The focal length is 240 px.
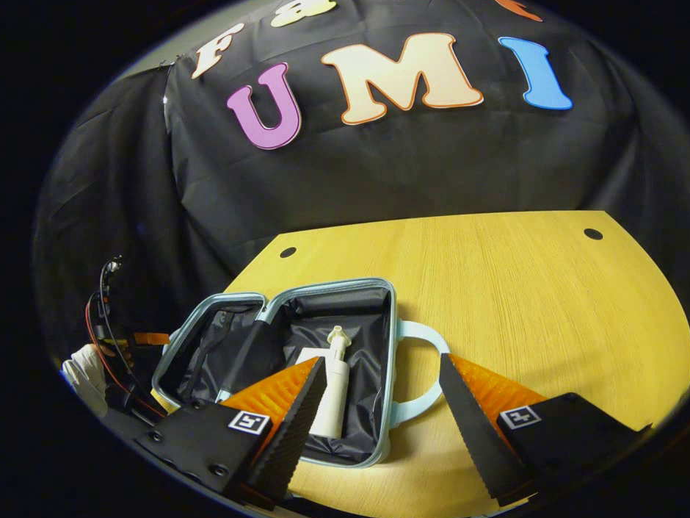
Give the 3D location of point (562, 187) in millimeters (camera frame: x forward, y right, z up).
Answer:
(446, 638, 257)

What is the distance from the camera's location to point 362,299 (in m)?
0.389

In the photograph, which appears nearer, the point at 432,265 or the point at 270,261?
the point at 432,265

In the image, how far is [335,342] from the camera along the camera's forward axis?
355mm

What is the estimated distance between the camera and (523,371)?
22.5 centimetres

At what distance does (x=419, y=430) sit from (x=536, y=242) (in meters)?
0.523

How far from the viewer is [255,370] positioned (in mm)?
321

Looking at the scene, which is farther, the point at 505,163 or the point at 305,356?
the point at 505,163

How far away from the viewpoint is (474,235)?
0.537m

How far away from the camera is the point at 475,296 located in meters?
0.381

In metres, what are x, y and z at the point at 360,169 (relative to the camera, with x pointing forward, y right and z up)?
(0.656, 0.039, 0.302)

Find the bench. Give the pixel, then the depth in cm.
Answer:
[536,287], 33.3 cm

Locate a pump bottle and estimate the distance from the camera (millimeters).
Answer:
(332,394), 268 millimeters

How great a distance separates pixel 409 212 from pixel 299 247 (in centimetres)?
37.7

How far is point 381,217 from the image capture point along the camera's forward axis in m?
0.746

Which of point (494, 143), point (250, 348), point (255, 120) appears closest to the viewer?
point (250, 348)

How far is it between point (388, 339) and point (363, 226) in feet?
1.751

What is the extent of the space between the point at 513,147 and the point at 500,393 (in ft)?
2.237

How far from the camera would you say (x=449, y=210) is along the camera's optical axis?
0.655 metres
